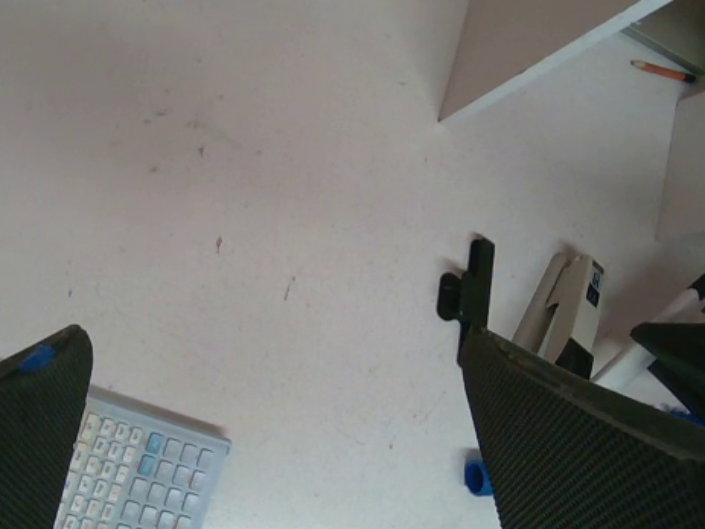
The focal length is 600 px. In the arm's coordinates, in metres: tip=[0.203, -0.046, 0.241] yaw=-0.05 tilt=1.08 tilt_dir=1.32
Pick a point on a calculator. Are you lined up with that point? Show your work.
Calculator: at (145, 473)
Going straight down, the gripper lands at: (138, 357)
Error right in the image ~ 0.004 m
Error up in the image ~ -0.067 m
Image right, in the arm's axes = (cos(yaw), sin(yaw)) = (cos(-0.05), sin(-0.05)) = (0.999, -0.050)
Image up, in the arm's axes = (-sin(yaw), cos(yaw)) = (0.050, 0.999)
Move = error right * image right + error up * image up = 0.004 * (0.999, -0.050) + (-0.067) * (0.050, 0.999) = (0.001, -0.067) m
Target = tip + move = (0.203, -0.046) + (0.001, -0.067) = (0.204, -0.113) m
Distance to move = sqrt(0.001**2 + (-0.067)**2) = 0.067 m
Lined up (within 0.02 m)? 0.067 >= 0.02, so no
